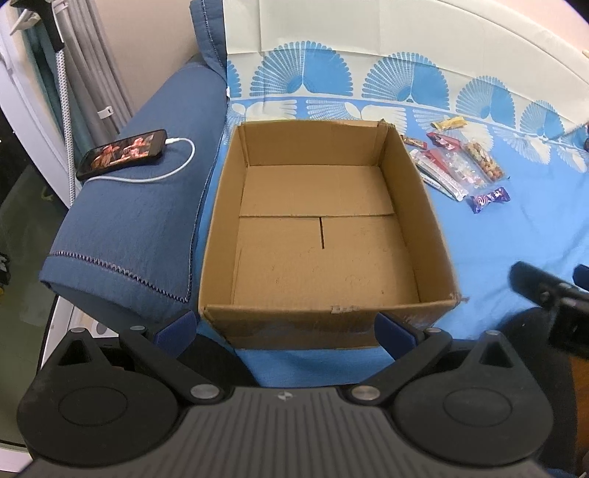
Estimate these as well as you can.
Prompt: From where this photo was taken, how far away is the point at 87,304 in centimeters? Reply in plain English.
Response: The distance between the lens and the point at 87,304 is 26.0 cm.

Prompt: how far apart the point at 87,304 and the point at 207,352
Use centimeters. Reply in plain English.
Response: As the crow flies, the point at 87,304 to the point at 207,352 is 18.0 cm.

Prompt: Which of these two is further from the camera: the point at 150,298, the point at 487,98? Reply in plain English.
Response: Between the point at 487,98 and the point at 150,298, the one that lies farther from the camera is the point at 487,98.

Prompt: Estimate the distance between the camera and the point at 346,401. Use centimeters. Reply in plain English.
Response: Seen from the camera, the point at 346,401 lies at a depth of 5.7 cm.

